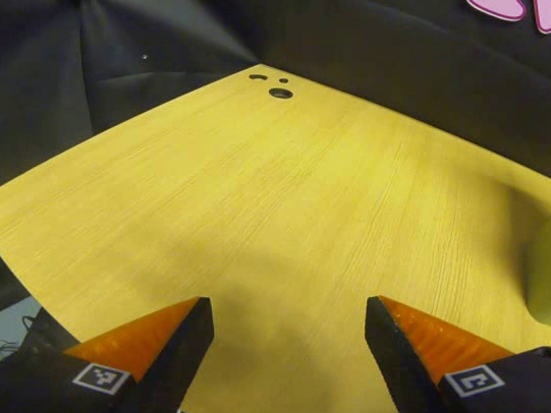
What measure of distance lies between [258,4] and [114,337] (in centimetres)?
75.5

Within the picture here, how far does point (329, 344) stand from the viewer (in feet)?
0.976

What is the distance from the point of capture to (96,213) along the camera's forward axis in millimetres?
369

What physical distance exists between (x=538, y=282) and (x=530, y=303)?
0.035m

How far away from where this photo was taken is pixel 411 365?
9.8cm

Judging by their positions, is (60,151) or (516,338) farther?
(60,151)

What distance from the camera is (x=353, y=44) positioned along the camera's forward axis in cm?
59.1

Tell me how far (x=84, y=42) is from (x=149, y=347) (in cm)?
83.5

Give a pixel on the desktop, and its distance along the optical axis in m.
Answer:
[266,192], 0.454 m

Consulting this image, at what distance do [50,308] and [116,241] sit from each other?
123 mm

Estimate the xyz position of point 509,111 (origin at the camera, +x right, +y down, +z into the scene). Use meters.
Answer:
(0.484, -0.203, 0.519)

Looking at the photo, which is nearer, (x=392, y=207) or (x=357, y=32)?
(x=392, y=207)

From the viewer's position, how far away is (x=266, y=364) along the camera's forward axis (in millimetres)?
273

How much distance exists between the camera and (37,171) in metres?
0.394

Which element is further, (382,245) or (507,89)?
(507,89)

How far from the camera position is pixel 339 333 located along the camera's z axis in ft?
1.013

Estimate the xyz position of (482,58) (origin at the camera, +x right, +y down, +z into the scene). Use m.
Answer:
(0.401, -0.307, 0.473)

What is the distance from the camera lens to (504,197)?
1.748 feet
